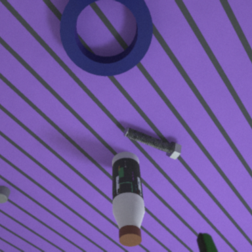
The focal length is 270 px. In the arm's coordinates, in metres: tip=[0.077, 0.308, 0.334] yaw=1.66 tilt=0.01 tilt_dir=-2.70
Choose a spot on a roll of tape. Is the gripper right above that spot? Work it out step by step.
Roll of tape: pixel (106, 62)
Where the gripper would land: (101, 38)
Gap right in the picture ≈ 0.008 m
Gap up in the picture ≈ -0.025 m
Picture right, in the arm's axes = (cos(yaw), sin(yaw)) = (cos(1.66), sin(1.66)) = (-0.089, 0.996)
Picture up, in the arm's axes = (-sin(yaw), cos(yaw)) = (-0.996, -0.089)
Move = gap right × picture right + gap up × picture up = 0.008 × (-0.089, 0.996) + (-0.025) × (-0.996, -0.089) = (0.024, 0.010) m
Target = tip + move = (0.077, 0.308) + (0.024, 0.010) = (0.101, 0.318) m
Length of the move = √(0.024² + 0.010²) = 0.026 m
Lined up (within 0.02 m)? 0.026 ≥ 0.02, so no
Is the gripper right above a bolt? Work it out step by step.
Bolt: pixel (155, 142)
Where the gripper would land: (101, 38)
Gap right in the picture ≈ 0.085 m
Gap up in the picture ≈ -0.158 m
Picture right, in the arm's axes = (cos(yaw), sin(yaw)) = (cos(1.66), sin(1.66)) = (-0.089, 0.996)
Picture up, in the arm's axes = (-sin(yaw), cos(yaw)) = (-0.996, -0.089)
Move = gap right × picture right + gap up × picture up = 0.085 × (-0.089, 0.996) + (-0.158) × (-0.996, -0.089) = (0.150, 0.099) m
Target = tip + move = (0.077, 0.308) + (0.150, 0.099) = (0.227, 0.407) m
Length of the move = √(0.150² + 0.099²) = 0.180 m
Lined up (within 0.02 m)? 0.180 ≥ 0.02, so no
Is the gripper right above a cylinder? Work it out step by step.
Cylinder: pixel (1, 194)
Where the gripper would land: (101, 38)
Gap right in the picture ≈ -0.186 m
Gap up in the picture ≈ -0.289 m
Picture right, in the arm's axes = (cos(yaw), sin(yaw)) = (cos(1.66), sin(1.66)) = (-0.089, 0.996)
Picture up, in the arm's axes = (-sin(yaw), cos(yaw)) = (-0.996, -0.089)
Move = gap right × picture right + gap up × picture up = -0.186 × (-0.089, 0.996) + (-0.289) × (-0.996, -0.089) = (0.304, -0.160) m
Target = tip + move = (0.077, 0.308) + (0.304, -0.160) = (0.381, 0.148) m
Length of the move = √(0.304² + (-0.160)²) = 0.344 m
Lined up (within 0.02 m)? 0.344 ≥ 0.02, so no
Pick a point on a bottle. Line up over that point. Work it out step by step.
Bottle: pixel (127, 198)
Where the gripper would land: (101, 38)
Gap right in the picture ≈ 0.040 m
Gap up in the picture ≈ -0.194 m
Picture right, in the arm's axes = (cos(yaw), sin(yaw)) = (cos(1.66), sin(1.66)) = (-0.089, 0.996)
Picture up, in the arm's axes = (-sin(yaw), cos(yaw)) = (-0.996, -0.089)
Move = gap right × picture right + gap up × picture up = 0.040 × (-0.089, 0.996) + (-0.194) × (-0.996, -0.089) = (0.190, 0.057) m
Target = tip + move = (0.077, 0.308) + (0.190, 0.057) = (0.267, 0.365) m
Length of the move = √(0.190² + 0.057²) = 0.198 m
Lined up to begin with (within 0.02 m)? 0.198 ≥ 0.02, so no
